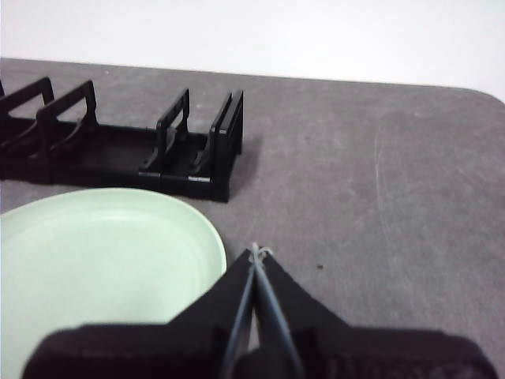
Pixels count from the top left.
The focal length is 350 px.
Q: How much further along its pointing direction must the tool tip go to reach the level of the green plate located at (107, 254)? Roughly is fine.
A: 14 centimetres
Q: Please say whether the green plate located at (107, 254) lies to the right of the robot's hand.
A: no
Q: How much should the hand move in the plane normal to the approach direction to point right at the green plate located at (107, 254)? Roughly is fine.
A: left: 12 centimetres, down: 8 centimetres
